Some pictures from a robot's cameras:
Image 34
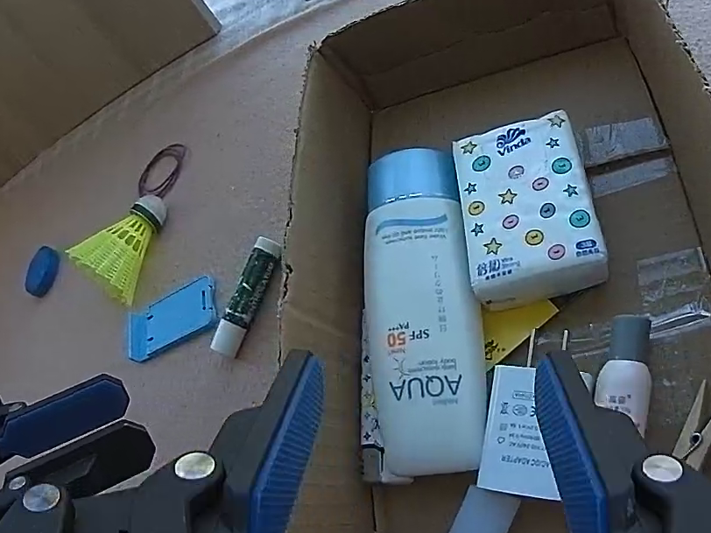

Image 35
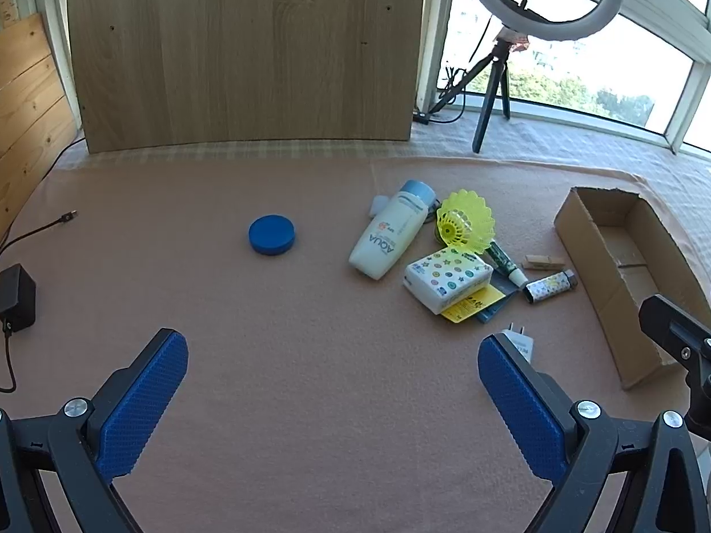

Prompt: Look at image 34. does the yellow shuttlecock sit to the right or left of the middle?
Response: left

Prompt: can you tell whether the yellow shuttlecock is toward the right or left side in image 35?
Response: right

